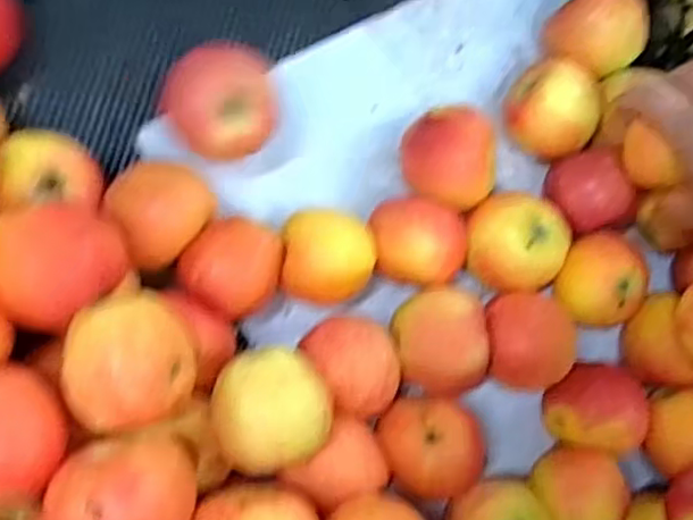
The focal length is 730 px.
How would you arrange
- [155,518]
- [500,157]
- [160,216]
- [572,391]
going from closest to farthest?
[155,518]
[160,216]
[572,391]
[500,157]

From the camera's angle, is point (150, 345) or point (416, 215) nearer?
point (150, 345)

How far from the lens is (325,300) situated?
1.539 feet

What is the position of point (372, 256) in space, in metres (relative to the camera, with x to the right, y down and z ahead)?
(0.017, -0.003, 0.478)

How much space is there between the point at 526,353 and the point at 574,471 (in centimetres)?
8.1

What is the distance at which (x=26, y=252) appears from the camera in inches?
14.63

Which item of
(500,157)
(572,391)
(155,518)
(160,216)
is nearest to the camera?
(155,518)

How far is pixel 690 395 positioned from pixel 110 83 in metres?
0.450

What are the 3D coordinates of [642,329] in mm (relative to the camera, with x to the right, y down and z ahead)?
(208, 49, 512)

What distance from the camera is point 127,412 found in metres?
0.373

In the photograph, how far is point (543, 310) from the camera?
1.573ft

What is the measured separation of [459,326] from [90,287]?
0.741ft

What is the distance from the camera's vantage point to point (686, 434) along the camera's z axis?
1.584 feet

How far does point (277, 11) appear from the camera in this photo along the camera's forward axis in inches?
21.54

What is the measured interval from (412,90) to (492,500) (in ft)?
0.973

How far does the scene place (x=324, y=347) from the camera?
444 millimetres

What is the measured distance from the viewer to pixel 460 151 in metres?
0.487

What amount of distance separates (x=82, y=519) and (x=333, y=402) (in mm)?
153

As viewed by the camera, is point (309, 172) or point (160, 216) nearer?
point (160, 216)

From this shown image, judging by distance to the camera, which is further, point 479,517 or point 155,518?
point 479,517

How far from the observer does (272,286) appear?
18.35 inches

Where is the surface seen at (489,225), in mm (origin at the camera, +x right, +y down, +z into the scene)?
(97, -24, 497)

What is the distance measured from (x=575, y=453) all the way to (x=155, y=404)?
0.882ft
